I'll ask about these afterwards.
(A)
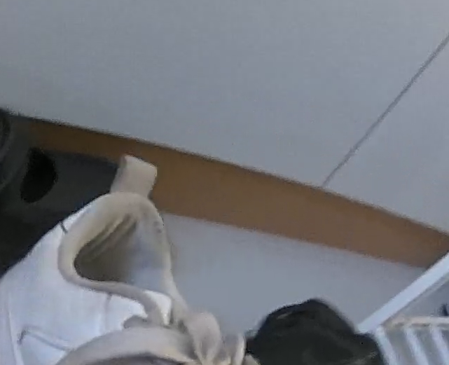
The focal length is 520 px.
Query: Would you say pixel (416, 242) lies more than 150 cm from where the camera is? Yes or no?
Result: No
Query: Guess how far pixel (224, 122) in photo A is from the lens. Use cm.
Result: Close to 47.8 cm.
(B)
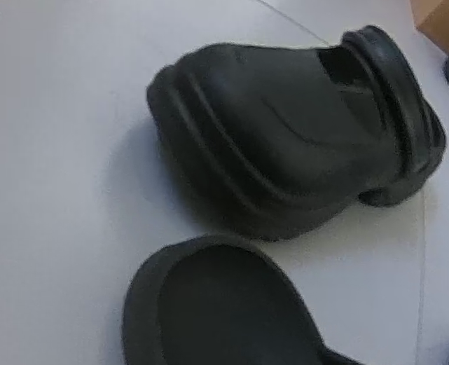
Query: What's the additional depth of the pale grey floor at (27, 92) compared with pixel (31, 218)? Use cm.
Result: The pale grey floor at (27, 92) is 4.5 cm farther back.
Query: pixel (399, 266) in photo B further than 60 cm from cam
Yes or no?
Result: No
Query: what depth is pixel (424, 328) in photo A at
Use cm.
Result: 59.7 cm.
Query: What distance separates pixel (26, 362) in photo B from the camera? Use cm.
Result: It's roughly 21.0 cm from the lens.
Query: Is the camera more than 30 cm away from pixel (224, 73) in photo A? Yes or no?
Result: Yes
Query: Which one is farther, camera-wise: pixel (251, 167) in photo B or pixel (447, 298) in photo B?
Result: I'd go with pixel (447, 298) in photo B.
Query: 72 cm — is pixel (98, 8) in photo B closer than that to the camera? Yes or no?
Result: Yes
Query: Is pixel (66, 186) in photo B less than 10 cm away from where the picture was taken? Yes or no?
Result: No
